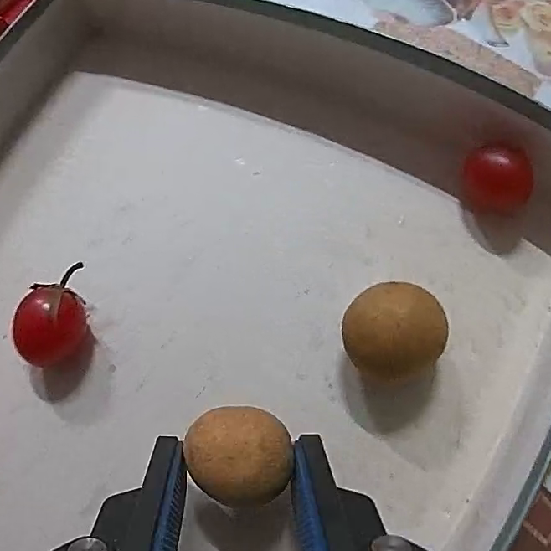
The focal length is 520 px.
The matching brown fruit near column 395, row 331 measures 0.026 m across.
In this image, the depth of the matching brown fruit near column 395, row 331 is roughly 0.116 m.
